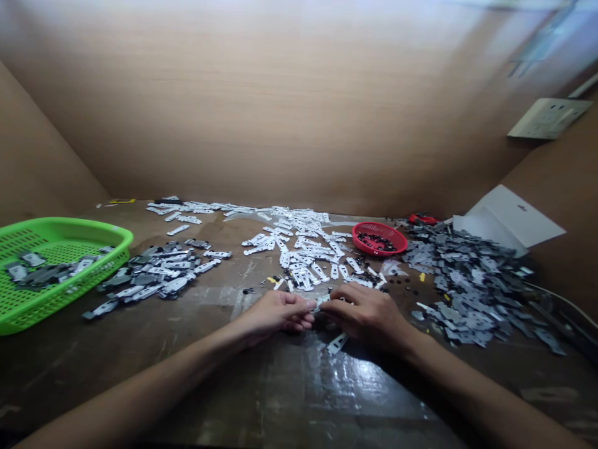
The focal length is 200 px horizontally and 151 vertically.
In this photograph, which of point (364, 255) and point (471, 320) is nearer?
point (471, 320)

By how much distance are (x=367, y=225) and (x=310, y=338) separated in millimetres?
410

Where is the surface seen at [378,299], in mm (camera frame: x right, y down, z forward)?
(116, 145, 288)

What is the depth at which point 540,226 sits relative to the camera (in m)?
0.458

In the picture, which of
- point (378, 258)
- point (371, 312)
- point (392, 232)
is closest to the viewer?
point (371, 312)

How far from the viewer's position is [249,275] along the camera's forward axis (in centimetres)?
42.6

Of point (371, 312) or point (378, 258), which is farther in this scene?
point (378, 258)

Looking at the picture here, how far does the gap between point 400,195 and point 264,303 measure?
1.826ft

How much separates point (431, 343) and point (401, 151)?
1.726ft

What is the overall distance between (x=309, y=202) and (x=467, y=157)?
446mm

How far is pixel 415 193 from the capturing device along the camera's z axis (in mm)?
603

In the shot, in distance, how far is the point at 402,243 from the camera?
0.512m

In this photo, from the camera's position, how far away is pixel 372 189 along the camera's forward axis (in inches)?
23.55

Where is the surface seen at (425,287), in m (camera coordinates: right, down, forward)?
(0.277, 0.182, 0.433)

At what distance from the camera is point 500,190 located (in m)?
0.544

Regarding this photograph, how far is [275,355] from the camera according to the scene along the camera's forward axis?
29.9 centimetres

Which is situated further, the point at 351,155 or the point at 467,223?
the point at 467,223

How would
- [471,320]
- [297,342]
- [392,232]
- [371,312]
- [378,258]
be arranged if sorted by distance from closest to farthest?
[371,312] < [297,342] < [471,320] < [378,258] < [392,232]

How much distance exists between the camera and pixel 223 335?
0.819 ft

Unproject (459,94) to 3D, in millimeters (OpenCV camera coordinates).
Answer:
(340, -366, 411)

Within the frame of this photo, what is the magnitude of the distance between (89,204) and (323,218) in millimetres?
766

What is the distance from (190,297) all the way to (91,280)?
0.633 feet

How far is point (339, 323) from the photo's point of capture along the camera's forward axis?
0.972 ft
